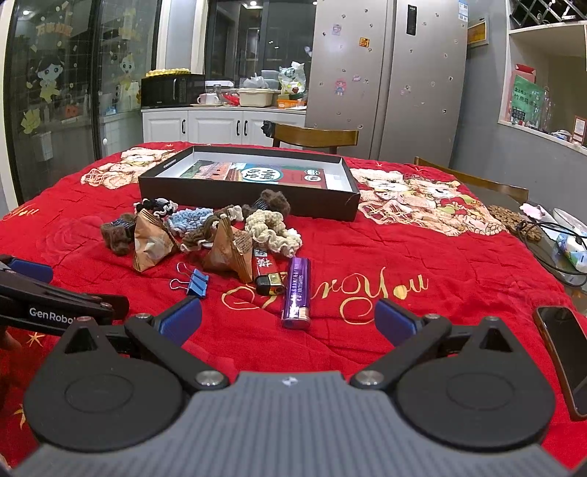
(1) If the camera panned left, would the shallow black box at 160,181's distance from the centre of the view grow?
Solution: No
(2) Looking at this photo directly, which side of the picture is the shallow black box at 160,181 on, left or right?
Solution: Left
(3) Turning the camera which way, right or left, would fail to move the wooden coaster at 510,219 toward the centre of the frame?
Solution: Left
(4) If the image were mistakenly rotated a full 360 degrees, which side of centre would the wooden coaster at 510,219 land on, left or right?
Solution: Right
